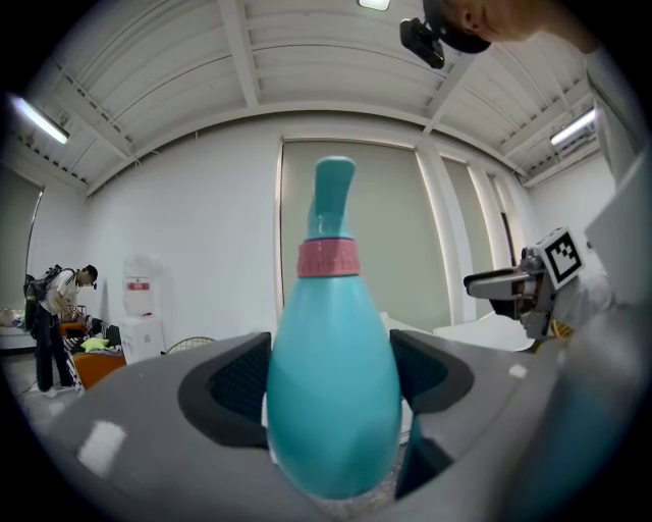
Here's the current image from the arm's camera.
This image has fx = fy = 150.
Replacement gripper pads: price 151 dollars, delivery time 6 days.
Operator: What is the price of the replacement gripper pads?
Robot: The replacement gripper pads cost 151 dollars.
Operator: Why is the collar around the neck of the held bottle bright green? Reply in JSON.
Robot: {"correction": "The collar is not green", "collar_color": "pink"}
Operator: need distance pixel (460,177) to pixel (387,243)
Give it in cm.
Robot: about 148 cm
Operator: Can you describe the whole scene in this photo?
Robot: A wide-angle view from a gripper shows a container held between dark jaws in a bright room with white walls and a beamed ceiling. A person with a backpack stands off to one side, and part of another person's head shows at the top. Some equipment carrying a black-and-white square marker is also in view.
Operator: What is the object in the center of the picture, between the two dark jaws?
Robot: It is a teal bottle with a pump-style top.
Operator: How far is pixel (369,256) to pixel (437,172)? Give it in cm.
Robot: about 119 cm
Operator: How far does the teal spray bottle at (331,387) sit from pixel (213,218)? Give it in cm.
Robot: about 138 cm
